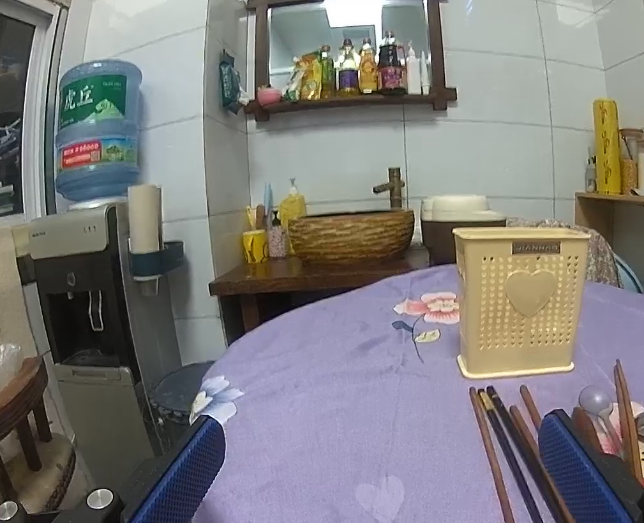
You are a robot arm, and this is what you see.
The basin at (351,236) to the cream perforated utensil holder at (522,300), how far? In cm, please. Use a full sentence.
The Euclidean distance from the basin at (351,236) to the cream perforated utensil holder at (522,300) measures 69.7 cm.

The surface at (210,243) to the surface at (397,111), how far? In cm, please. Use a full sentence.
The Euclidean distance from the surface at (210,243) to the surface at (397,111) measures 81.9 cm.

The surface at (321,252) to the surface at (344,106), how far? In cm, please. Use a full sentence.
The Euclidean distance from the surface at (321,252) to the surface at (344,106) measures 62.9 cm.

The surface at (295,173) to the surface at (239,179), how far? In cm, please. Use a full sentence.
The Euclidean distance from the surface at (295,173) to the surface at (239,179) measures 21.6 cm.

